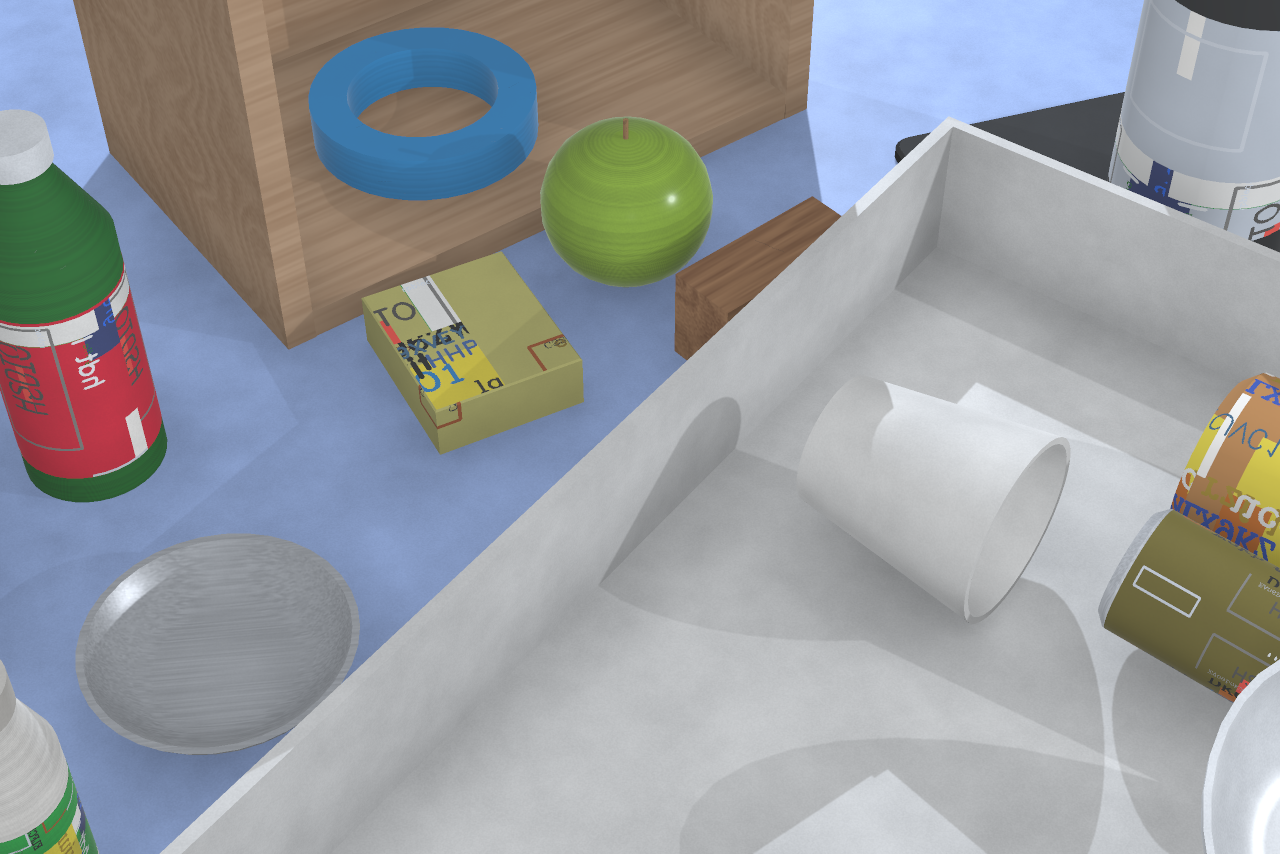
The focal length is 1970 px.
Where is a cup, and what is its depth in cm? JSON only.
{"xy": [935, 488], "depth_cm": 75.3}
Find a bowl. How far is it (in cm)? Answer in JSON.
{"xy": [217, 643], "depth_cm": 78.8}
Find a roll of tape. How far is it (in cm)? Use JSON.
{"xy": [429, 156], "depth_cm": 95.4}
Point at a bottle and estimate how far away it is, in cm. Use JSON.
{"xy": [69, 330], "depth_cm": 78.1}
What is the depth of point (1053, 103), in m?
1.05
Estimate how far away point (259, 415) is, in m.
0.89
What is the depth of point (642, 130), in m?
0.91
